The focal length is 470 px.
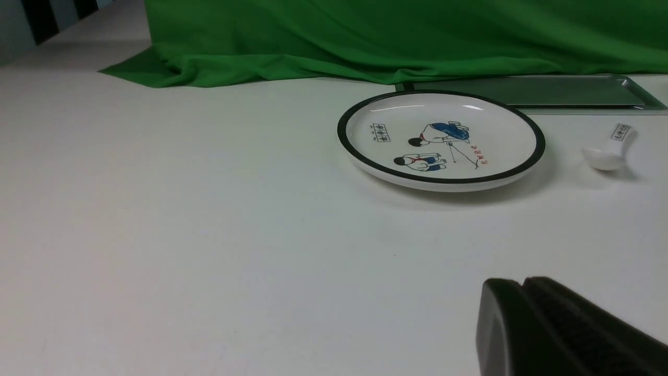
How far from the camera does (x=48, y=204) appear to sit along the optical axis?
1.308ft

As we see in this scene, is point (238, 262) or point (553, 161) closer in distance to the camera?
point (238, 262)

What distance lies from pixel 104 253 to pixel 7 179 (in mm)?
169

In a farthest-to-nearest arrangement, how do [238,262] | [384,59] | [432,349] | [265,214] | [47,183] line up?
[384,59] > [47,183] > [265,214] > [238,262] > [432,349]

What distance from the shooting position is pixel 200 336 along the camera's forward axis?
0.283m

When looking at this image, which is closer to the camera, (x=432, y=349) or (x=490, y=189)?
(x=432, y=349)

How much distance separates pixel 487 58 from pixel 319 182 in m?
0.332

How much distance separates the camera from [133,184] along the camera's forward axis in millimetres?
423

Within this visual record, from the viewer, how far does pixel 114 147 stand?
481 millimetres

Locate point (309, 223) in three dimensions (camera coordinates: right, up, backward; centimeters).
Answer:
(-2.1, -2.3, -37.1)

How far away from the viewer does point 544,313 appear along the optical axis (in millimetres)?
98

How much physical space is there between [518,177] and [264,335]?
24.0cm

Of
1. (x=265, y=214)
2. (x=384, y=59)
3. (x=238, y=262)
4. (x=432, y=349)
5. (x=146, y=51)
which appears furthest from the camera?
(x=146, y=51)

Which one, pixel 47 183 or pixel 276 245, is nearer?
pixel 276 245

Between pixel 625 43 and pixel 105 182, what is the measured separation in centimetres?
63.3

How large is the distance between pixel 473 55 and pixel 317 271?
42.1 cm

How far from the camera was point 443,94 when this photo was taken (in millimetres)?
518

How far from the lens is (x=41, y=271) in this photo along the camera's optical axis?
1.090 ft

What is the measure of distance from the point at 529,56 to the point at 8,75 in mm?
708

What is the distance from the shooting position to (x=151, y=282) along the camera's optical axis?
0.321 metres

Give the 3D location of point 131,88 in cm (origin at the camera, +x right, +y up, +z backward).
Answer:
(-26.2, 13.5, -60.7)

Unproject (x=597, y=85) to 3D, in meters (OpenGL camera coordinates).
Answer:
(0.323, 0.133, -0.585)

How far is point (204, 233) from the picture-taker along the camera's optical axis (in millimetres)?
363
